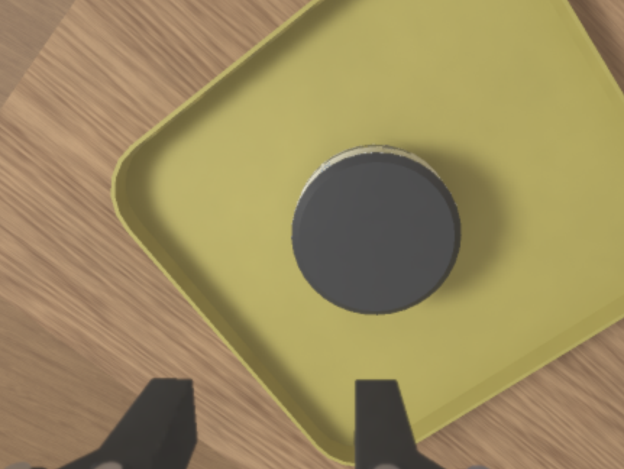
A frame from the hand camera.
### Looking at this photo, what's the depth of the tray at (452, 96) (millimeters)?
309 millimeters

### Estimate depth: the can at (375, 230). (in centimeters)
29.6 centimeters

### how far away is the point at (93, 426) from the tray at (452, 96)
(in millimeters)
1171 millimeters

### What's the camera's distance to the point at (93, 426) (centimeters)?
125.4 centimeters

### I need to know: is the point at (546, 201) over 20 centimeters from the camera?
yes

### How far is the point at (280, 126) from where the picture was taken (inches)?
12.6 inches

